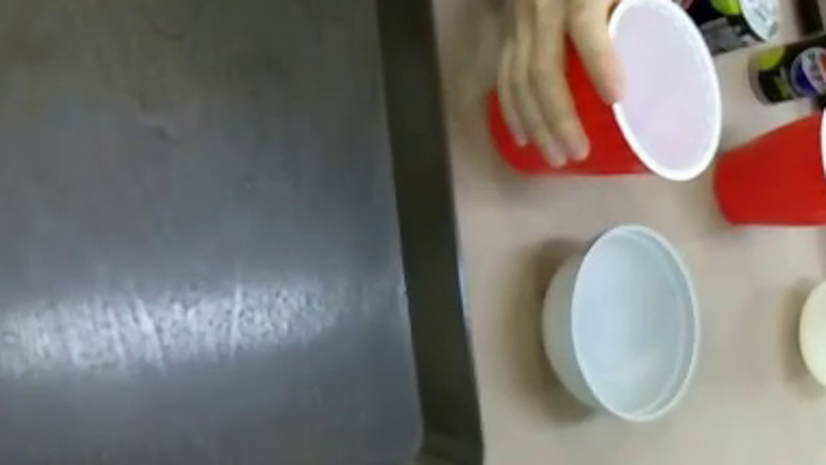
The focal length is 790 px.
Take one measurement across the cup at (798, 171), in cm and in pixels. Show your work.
Physical size ≈ 7.9 cm
Endpoints: (796, 225), (802, 118)
Size in the image = √((802 - 796)² + (225 - 118)²) = 107 px
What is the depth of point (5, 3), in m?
0.270
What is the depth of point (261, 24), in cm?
35.7
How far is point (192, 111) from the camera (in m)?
0.327
